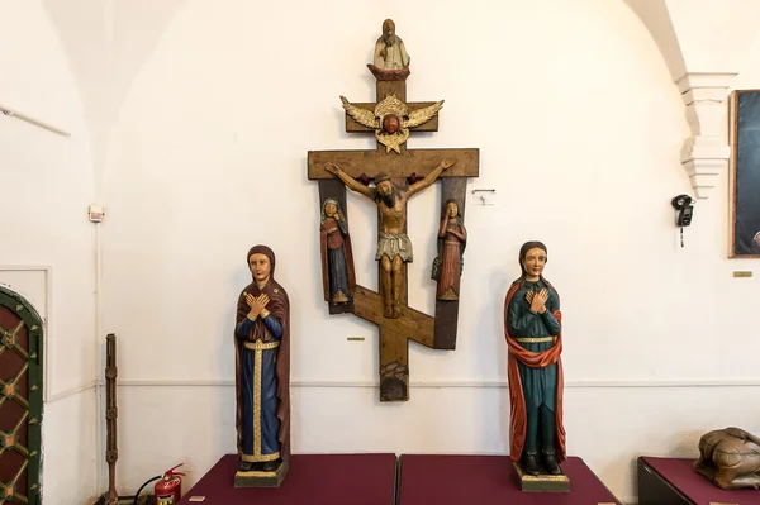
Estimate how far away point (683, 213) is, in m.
2.465
